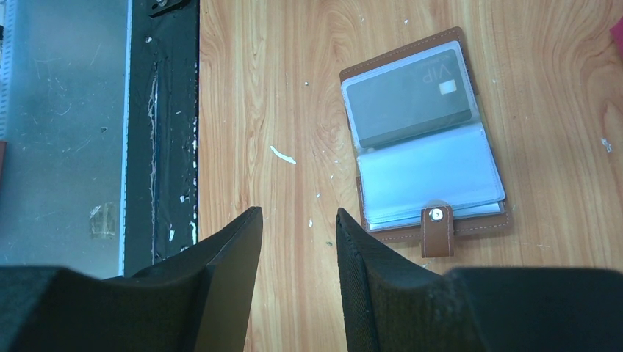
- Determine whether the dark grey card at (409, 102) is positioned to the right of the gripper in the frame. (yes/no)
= yes
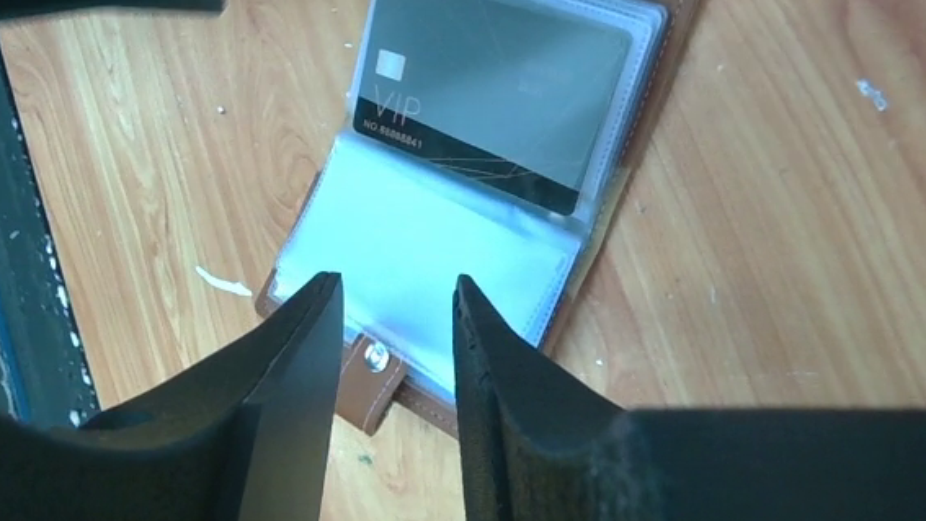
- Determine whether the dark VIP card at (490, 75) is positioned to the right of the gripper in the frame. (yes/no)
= yes
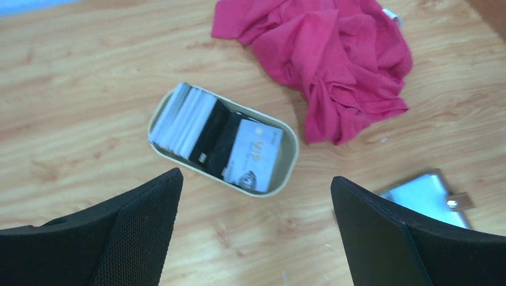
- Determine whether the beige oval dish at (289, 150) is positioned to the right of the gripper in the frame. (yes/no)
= yes
